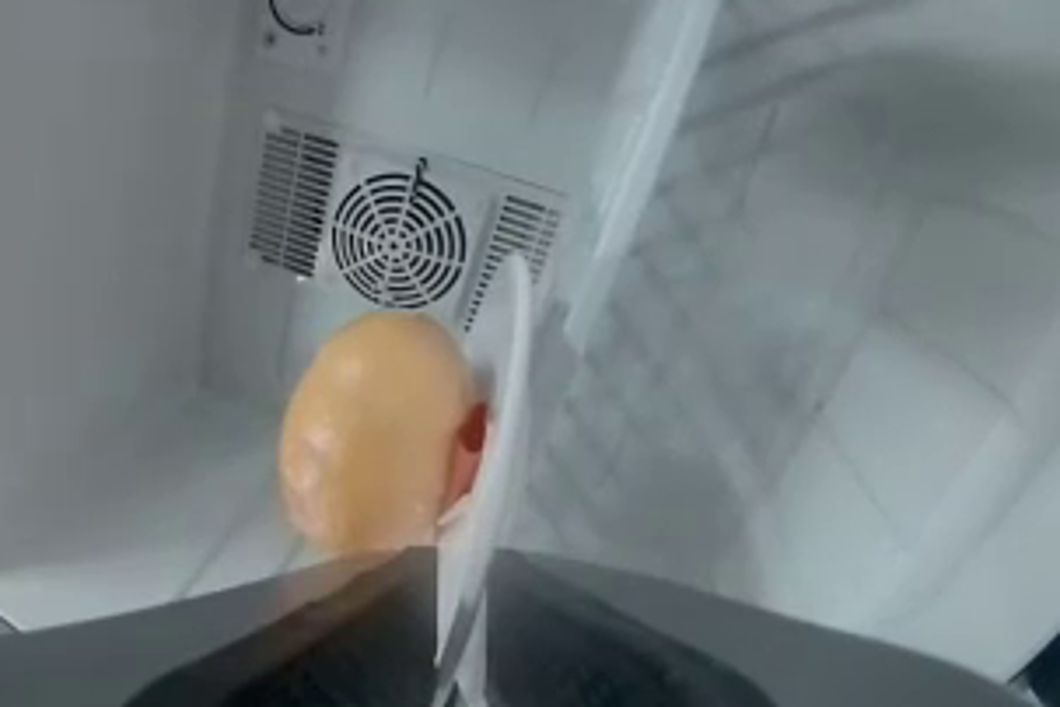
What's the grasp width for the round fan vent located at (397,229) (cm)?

8.1 cm

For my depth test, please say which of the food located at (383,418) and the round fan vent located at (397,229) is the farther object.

the round fan vent

